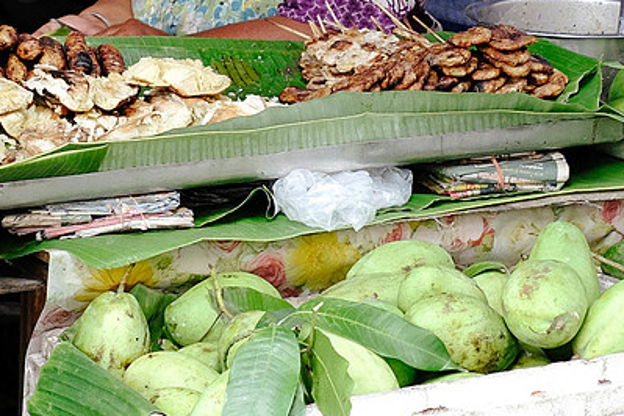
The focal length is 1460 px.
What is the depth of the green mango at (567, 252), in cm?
212.5
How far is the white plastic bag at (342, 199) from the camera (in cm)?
240.6
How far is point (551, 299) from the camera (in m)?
1.938
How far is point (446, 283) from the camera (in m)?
2.043
